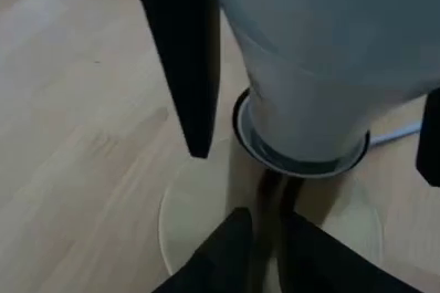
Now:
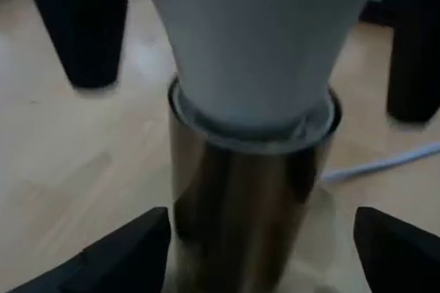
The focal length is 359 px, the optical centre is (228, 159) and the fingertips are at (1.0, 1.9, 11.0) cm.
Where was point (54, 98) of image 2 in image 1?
[112, 60]
